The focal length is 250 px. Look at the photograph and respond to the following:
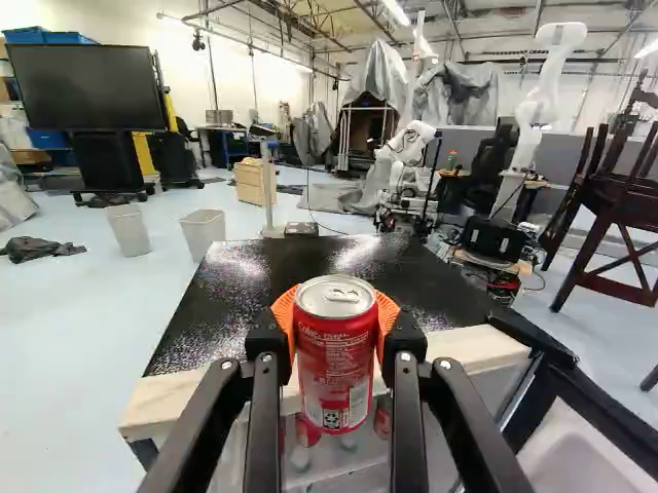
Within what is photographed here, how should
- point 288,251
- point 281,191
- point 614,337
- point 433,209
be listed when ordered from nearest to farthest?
point 288,251
point 614,337
point 433,209
point 281,191

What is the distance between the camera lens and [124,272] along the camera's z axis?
1.852m

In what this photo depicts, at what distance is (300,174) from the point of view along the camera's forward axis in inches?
251.01

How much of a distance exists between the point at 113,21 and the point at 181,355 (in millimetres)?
7098

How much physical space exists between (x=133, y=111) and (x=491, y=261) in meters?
4.018

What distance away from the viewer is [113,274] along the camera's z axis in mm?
1819

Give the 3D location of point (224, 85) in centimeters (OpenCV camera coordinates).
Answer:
(-294.0, -442.1, 628.7)

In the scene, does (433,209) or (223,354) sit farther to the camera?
(433,209)

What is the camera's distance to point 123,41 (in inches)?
175.16

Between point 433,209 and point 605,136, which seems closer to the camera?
point 605,136

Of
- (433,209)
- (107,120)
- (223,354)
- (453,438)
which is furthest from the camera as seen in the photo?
(107,120)

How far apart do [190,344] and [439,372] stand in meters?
0.281

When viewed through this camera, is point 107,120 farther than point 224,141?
No

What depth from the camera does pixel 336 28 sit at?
267.41 inches

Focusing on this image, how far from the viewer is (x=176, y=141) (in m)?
3.993

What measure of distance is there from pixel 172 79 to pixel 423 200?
251.02 inches

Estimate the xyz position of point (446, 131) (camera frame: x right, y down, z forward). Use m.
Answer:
(1.337, -1.549, 3.032)

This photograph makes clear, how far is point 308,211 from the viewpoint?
3472 millimetres

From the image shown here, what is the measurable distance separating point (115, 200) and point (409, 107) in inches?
162.31

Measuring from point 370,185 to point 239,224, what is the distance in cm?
179.7

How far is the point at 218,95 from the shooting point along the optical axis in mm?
6254

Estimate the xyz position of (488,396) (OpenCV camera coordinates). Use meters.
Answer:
(0.209, 0.196, 0.340)

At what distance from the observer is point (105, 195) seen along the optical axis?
133.53 inches
